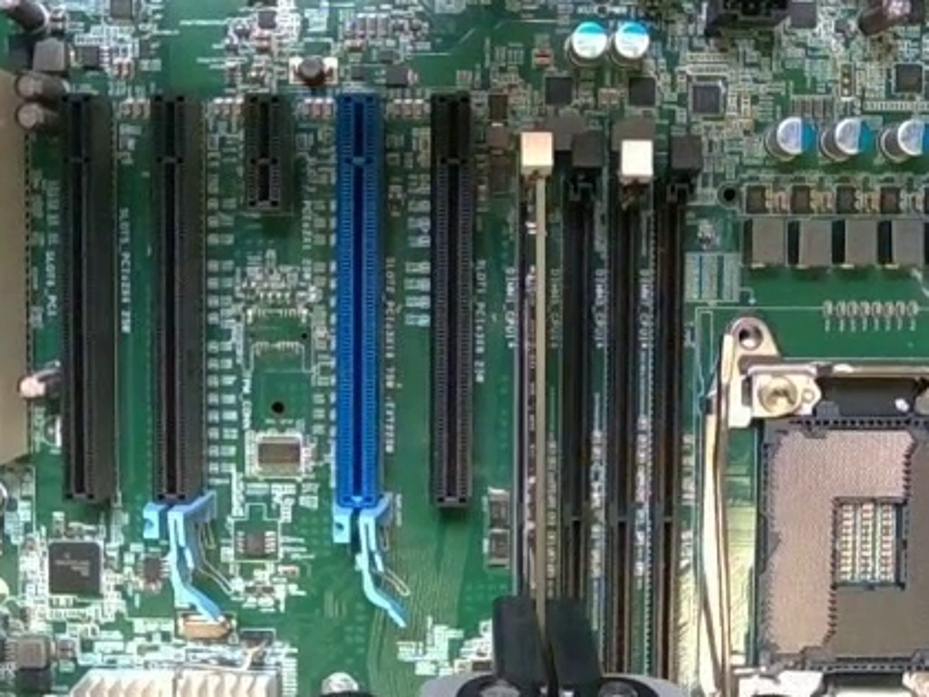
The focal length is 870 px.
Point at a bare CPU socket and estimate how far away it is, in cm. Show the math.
Position in the image: (872, 534)
Endpoints: (866, 668), (871, 419)
Apparent size = sqrt((871 - 866)^2 + (668 - 419)^2) = 249 px
Actual size: about 5.8 cm
Depth = focal length * actual size / apparent size = 870 * 5.8 / 249 = 20.3 cm
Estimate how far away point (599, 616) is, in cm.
20.0
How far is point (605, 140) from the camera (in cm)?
19.9
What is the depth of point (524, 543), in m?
0.201
